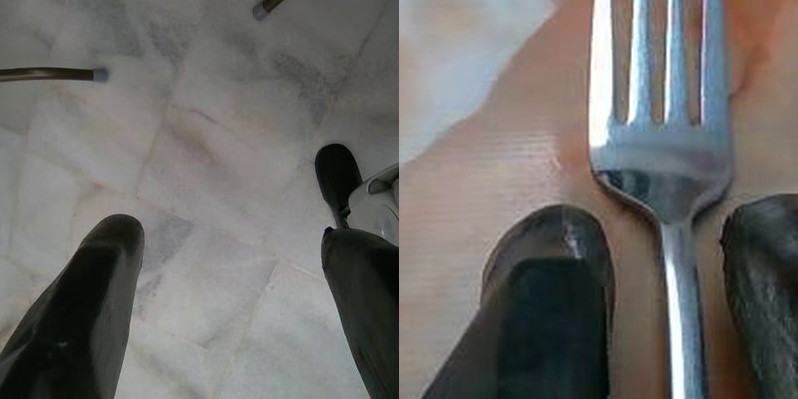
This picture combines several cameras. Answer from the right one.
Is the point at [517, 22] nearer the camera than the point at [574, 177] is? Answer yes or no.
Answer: No
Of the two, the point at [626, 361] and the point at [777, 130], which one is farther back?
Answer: I'd go with the point at [777, 130].
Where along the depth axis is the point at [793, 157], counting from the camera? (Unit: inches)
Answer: 5.2 inches from the camera.
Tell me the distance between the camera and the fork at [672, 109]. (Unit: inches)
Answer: 5.3 inches or so.
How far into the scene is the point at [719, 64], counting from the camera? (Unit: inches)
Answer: About 5.5 inches.
